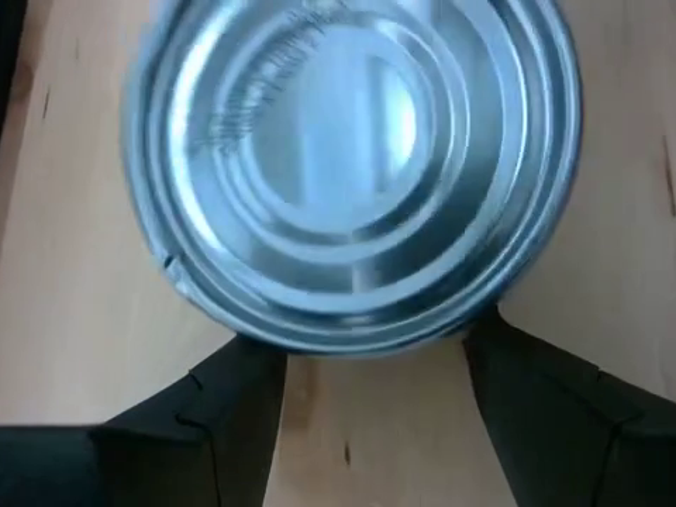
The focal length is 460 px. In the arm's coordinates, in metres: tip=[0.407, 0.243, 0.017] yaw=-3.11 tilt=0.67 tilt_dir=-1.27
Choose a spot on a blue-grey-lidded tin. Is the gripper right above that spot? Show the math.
Blue-grey-lidded tin: at (352, 127)
Where the gripper would land: (376, 337)
Gap right in the image ~ 0.003 m
Gap up in the image ~ 0.028 m
Image right, in the arm's axes = (cos(yaw), sin(yaw)) = (cos(-3.11), sin(-3.11)) = (-1.000, -0.032)
Image up, in the arm's axes = (-sin(yaw), cos(yaw)) = (0.032, -1.000)
Move = gap right * image right + gap up * image up = 0.003 * (-1.000, -0.032) + 0.028 * (0.032, -1.000) = (-0.002, -0.028) m
New position = tip + move = (0.407, 0.243) + (-0.002, -0.028) = (0.405, 0.215) m
Length of the move = sqrt((-0.002)**2 + (-0.028)**2) = 0.028 m
Lined up (within 0.02 m)? 0.028 >= 0.02, so no
